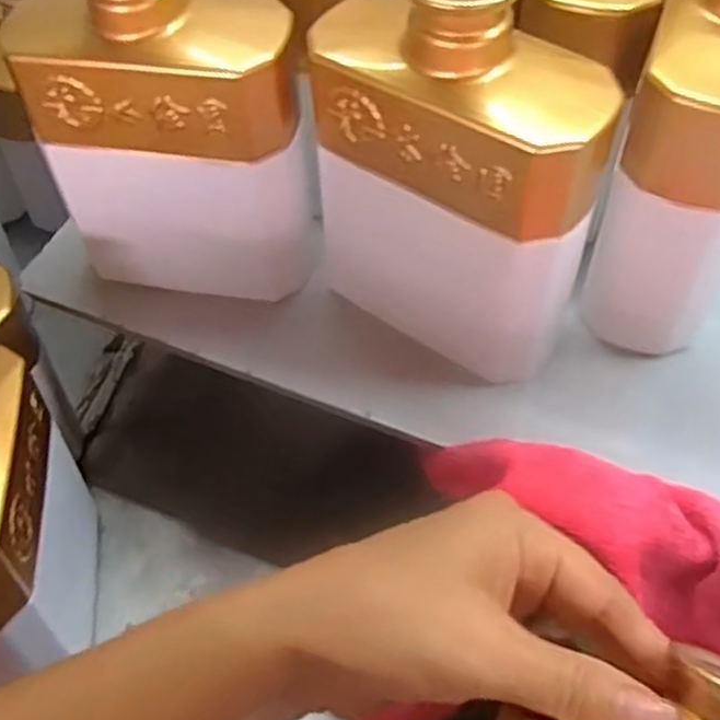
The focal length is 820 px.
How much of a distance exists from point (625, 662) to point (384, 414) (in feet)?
0.43

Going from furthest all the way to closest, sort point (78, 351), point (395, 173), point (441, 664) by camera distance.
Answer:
point (78, 351)
point (395, 173)
point (441, 664)

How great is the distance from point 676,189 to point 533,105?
0.07 meters

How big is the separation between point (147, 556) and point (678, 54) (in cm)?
34.0

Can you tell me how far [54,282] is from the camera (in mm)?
407

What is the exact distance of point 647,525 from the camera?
0.30 metres

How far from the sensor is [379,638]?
0.797 feet

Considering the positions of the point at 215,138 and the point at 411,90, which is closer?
the point at 411,90

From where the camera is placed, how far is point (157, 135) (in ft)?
1.01

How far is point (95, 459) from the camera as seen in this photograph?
474 mm

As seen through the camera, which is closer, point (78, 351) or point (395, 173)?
point (395, 173)

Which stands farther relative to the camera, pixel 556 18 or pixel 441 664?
pixel 556 18

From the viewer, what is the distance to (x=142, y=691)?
0.25 meters

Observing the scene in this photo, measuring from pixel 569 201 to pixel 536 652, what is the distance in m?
0.14

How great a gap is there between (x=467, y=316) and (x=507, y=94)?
100 millimetres

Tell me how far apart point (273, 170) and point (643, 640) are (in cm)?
21.0

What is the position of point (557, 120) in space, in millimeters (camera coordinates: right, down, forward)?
(63, -77, 262)

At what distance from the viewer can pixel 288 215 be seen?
0.34 m

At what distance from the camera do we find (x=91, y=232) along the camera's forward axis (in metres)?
0.36

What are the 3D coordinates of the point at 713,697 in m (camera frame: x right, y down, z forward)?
(0.099, 0.094, 0.249)

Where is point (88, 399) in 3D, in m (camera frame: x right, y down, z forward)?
(-0.166, 0.024, 0.497)

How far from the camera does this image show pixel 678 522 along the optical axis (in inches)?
11.76

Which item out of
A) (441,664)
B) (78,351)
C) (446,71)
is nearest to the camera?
(441,664)
